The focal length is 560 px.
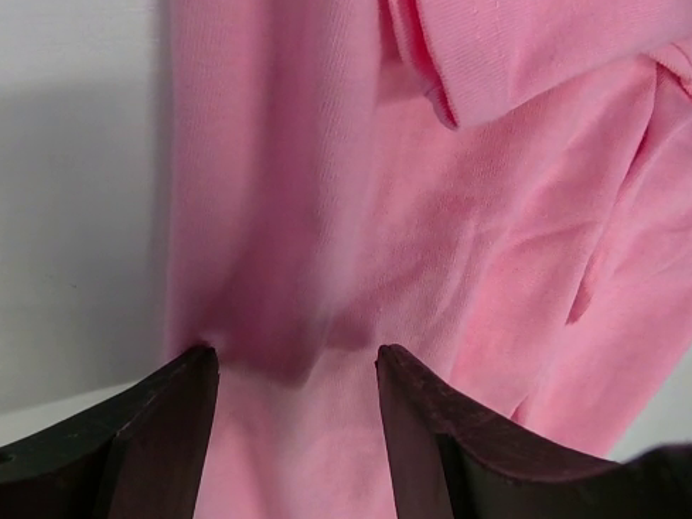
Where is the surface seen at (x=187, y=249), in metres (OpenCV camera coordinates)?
(-0.036, -0.002, 0.124)

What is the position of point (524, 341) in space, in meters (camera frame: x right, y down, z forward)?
(0.060, 0.028, 0.190)

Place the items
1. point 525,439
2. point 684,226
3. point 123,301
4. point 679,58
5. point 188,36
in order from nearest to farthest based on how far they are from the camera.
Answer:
point 525,439 → point 188,36 → point 123,301 → point 679,58 → point 684,226

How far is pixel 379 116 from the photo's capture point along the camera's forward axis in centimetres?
12.9

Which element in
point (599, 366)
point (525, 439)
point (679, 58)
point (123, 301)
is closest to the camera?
point (525, 439)

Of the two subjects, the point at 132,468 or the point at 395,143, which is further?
the point at 395,143

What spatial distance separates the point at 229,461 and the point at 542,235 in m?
0.12

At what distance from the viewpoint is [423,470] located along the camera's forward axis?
3.42 inches

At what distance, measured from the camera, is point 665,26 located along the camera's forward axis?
13.9 cm

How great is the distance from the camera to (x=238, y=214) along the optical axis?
0.12m

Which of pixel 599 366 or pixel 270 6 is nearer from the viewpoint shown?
pixel 270 6

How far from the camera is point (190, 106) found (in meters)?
0.11

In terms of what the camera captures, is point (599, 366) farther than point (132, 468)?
Yes

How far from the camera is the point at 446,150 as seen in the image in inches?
5.60

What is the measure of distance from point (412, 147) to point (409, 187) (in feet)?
0.03

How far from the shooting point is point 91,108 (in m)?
0.10

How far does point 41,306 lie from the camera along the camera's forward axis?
0.385 ft

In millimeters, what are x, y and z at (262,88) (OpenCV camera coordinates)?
(-17, -35, 114)

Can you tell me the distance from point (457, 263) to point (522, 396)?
0.07 metres

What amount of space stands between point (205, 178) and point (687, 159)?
0.15 metres

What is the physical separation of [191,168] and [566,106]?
9.6cm

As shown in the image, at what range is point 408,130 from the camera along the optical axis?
0.443 feet

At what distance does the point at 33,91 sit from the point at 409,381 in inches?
3.51
